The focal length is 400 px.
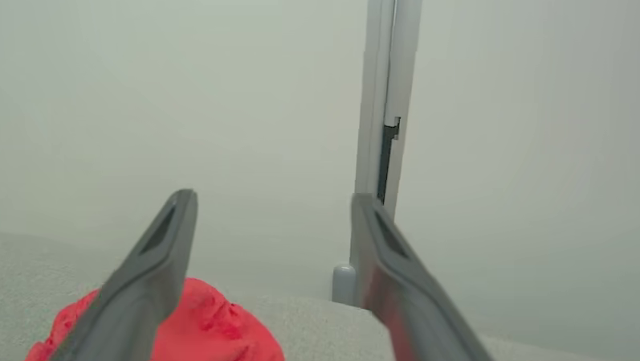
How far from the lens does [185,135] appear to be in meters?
0.671

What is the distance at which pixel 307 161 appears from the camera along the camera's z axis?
63.0 cm

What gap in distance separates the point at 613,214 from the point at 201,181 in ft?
2.024

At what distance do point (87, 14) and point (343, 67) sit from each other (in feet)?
1.516

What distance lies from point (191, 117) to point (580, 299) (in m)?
0.659

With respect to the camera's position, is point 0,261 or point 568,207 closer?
point 0,261

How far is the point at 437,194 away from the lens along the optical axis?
595 mm

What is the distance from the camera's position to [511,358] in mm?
347

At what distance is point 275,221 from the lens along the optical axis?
683 mm

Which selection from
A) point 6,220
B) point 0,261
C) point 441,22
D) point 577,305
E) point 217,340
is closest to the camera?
point 217,340

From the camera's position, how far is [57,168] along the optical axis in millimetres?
783

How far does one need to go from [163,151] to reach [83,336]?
2.250 feet

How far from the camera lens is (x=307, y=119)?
1.989ft

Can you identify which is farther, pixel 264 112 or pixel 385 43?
pixel 264 112

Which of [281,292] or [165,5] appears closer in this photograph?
[165,5]

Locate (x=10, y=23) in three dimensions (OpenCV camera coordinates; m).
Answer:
(-0.600, -0.305, 0.691)

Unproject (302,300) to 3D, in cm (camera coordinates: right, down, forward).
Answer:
(-2.0, 12.6, 41.3)

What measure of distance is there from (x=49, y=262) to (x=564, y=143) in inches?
25.77

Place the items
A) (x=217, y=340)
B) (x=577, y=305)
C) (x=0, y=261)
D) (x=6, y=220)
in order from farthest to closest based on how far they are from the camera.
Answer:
(x=6, y=220)
(x=577, y=305)
(x=0, y=261)
(x=217, y=340)

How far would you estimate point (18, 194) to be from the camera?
84.9cm

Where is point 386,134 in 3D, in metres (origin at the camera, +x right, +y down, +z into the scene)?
(0.097, -0.069, 0.598)

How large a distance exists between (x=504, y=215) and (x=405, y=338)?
0.562 m

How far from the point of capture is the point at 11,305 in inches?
13.58
